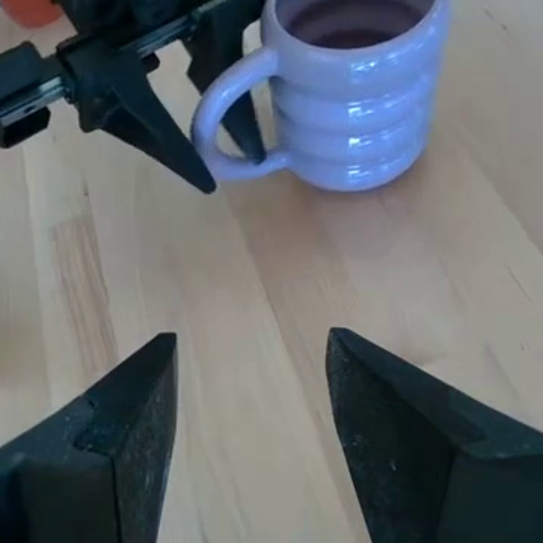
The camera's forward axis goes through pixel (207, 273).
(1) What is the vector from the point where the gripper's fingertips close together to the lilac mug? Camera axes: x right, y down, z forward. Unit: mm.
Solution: 49, -111, 99
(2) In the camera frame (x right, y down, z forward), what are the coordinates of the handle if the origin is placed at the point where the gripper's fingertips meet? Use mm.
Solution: 12, -113, 114
